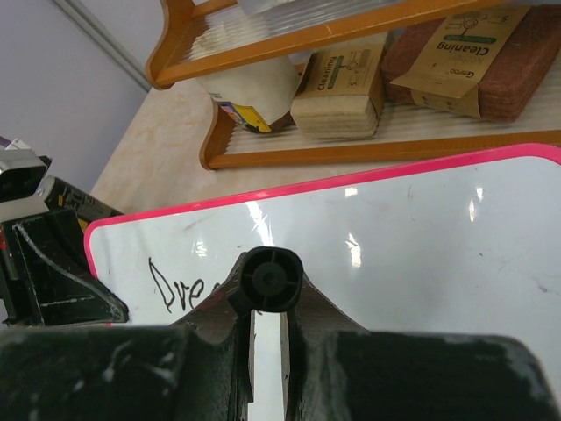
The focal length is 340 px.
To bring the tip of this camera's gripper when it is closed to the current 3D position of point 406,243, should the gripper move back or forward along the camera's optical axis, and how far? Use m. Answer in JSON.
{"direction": "forward", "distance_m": 0.042}

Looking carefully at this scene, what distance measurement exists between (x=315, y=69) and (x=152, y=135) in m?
0.407

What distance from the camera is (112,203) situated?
0.650m

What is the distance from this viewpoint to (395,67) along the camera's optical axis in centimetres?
37.7

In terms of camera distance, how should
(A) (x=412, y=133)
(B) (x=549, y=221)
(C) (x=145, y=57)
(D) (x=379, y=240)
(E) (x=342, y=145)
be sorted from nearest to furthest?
1. (B) (x=549, y=221)
2. (D) (x=379, y=240)
3. (A) (x=412, y=133)
4. (E) (x=342, y=145)
5. (C) (x=145, y=57)

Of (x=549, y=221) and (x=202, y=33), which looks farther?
(x=202, y=33)

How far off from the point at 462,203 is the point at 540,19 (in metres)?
0.264

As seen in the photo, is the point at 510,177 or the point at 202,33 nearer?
the point at 510,177

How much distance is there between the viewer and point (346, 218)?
20.5 cm

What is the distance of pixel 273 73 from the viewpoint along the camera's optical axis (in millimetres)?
433

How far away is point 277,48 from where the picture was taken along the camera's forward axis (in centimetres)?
34.4

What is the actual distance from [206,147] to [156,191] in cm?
14.5

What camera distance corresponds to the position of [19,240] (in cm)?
29.0

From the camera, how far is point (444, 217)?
0.181 m

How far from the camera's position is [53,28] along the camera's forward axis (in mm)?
663

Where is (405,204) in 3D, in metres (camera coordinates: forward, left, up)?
(0.189, -0.069, 0.005)

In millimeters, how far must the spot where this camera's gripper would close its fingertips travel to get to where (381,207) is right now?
80

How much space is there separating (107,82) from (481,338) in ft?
2.918

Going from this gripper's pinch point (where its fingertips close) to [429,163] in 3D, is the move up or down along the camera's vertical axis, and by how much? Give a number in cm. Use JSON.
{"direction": "up", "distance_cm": 4.7}

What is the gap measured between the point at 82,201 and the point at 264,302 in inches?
19.96

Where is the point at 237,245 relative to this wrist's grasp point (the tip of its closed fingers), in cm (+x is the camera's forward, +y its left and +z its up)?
(9.3, 2.7, -0.2)

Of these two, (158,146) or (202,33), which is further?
(158,146)

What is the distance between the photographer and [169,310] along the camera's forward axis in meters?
0.280

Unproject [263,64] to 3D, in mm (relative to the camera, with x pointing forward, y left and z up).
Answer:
(418, 21, 182)

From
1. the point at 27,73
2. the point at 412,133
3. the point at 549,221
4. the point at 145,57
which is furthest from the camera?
the point at 145,57

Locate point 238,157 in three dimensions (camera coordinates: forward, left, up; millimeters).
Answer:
(510, 62, 83)

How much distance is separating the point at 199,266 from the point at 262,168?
0.872 feet
